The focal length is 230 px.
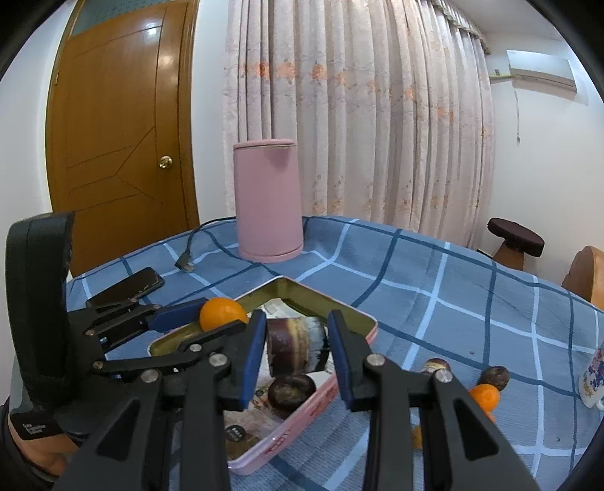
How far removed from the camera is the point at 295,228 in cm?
45.2

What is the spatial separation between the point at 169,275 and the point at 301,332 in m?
0.37

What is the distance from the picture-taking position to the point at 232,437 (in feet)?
0.50

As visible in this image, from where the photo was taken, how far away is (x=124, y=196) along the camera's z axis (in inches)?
33.58

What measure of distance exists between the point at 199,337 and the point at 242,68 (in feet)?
3.55

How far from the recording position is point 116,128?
0.69 m

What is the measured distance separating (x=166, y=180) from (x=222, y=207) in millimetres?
319

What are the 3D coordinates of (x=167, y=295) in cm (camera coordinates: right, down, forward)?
(-21.2, 6.0, 34.0)

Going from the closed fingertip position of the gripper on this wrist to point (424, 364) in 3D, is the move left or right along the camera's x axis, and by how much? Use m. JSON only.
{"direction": "right", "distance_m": 0.148}

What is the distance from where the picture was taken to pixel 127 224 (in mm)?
910

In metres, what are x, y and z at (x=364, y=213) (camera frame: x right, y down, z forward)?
(0.406, -0.268, 1.301)

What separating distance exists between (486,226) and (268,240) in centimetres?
255.7

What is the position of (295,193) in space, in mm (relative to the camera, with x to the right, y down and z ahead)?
(2, -124, 425)

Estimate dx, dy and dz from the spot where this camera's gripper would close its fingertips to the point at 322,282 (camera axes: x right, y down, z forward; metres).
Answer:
(0.045, 0.003, 0.249)

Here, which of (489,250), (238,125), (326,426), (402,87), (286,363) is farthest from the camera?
(489,250)

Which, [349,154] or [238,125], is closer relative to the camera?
[238,125]

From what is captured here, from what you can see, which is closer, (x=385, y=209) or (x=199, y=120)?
(x=199, y=120)

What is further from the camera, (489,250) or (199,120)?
(489,250)

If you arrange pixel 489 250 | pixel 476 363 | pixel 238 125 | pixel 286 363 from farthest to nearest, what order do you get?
pixel 489 250
pixel 238 125
pixel 476 363
pixel 286 363

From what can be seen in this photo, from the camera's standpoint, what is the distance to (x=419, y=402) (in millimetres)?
63

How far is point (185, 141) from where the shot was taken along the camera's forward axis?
0.90 metres

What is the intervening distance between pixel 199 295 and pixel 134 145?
3.085 feet

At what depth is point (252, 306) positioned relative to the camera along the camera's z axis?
293 mm

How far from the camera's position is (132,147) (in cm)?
78.2

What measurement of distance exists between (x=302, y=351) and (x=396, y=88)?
1.54 meters

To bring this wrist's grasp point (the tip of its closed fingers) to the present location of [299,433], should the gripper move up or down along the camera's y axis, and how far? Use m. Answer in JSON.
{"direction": "down", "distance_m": 0.114}

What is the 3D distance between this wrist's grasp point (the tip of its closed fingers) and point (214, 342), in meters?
0.06
